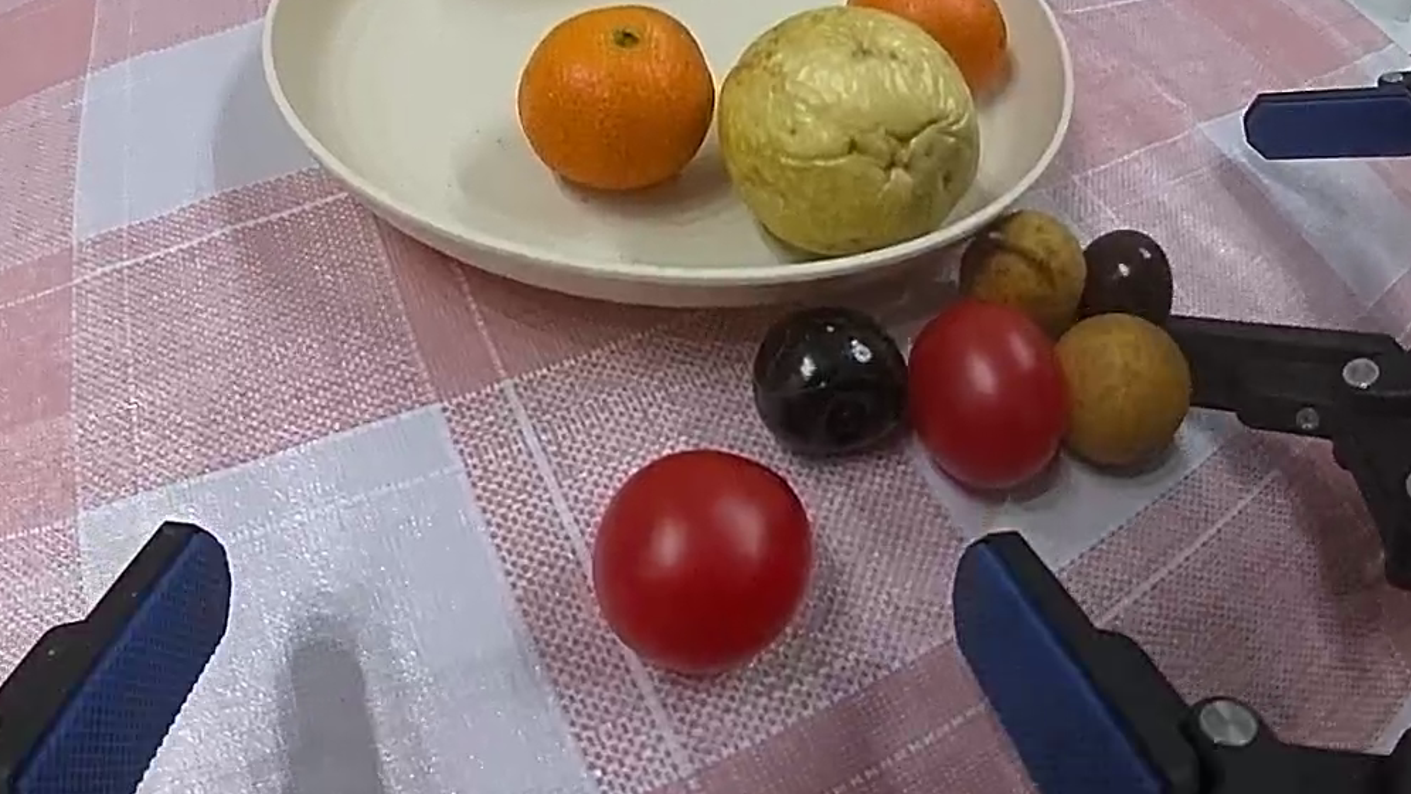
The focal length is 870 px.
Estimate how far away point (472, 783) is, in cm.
11.0
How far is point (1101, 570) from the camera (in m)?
0.128
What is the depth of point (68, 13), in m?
0.253
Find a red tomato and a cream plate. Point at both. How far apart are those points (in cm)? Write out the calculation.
Red tomato: at (703, 545), depth ≈ 10.7 cm
Cream plate: at (404, 27), depth ≈ 22.6 cm
Difference across the image ≈ 12.0 cm
Depth difference = 22.6 - 10.7 = 11.9 cm
Straight-line distance = √(difference across the image² + depth difference²) = √(12.0² + 11.9²) = 16.9 cm
